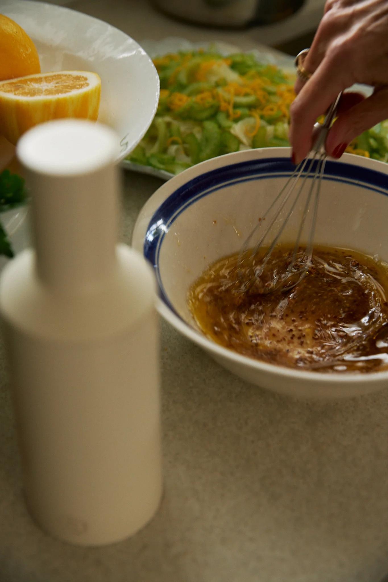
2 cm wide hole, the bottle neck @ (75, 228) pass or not no
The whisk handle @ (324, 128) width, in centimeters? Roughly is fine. 1 cm
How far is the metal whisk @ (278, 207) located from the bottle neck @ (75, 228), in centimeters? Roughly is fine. 30 cm
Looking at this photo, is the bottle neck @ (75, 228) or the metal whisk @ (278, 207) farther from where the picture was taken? the metal whisk
